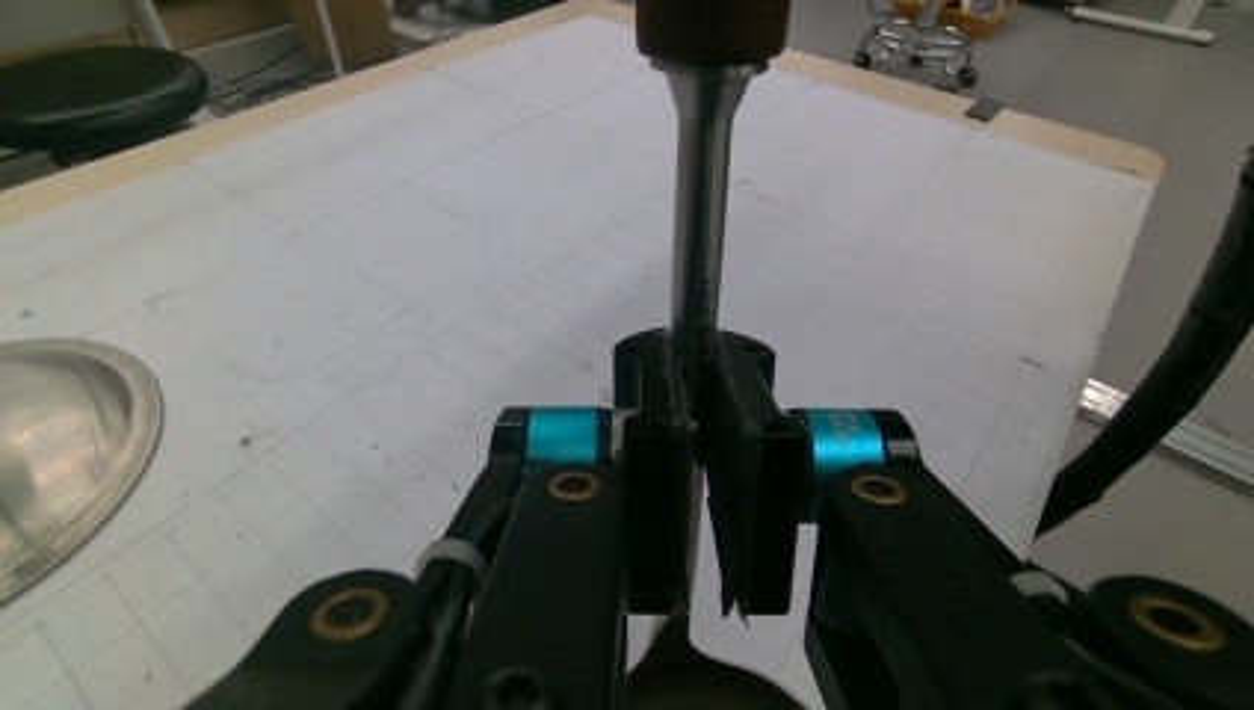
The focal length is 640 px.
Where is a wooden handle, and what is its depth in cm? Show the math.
Location: (702, 34)
Opposite edges: (637, 32), (785, 32)
Size in the image = 785 − 637 = 148 px
True size ≈ 2.0 cm
Distance from the camera = focal length × true size ÷ size in the image = 640 × 2.0 ÷ 148 = 8.6 cm
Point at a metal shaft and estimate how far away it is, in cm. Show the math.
Location: (708, 87)
Opposite edges: (700, 359), (709, 67)
Size in the image = √((709 − 700)² + (359 − 67)²) = 292 px
True size ≈ 4.1 cm
Distance from the camera = focal length × true size ÷ size in the image = 640 × 4.1 ÷ 292 = 9.0 cm
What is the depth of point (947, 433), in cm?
26.5
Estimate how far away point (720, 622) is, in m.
0.207
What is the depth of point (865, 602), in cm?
6.2
